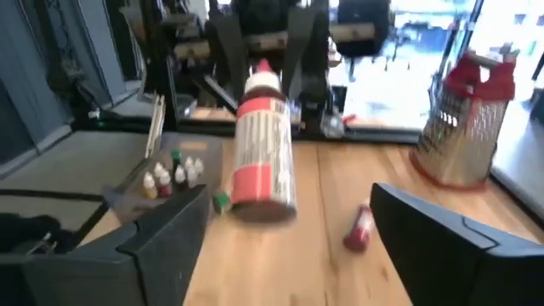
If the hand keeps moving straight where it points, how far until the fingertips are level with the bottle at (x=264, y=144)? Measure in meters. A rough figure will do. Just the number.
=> 0.04
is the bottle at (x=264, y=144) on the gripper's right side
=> no
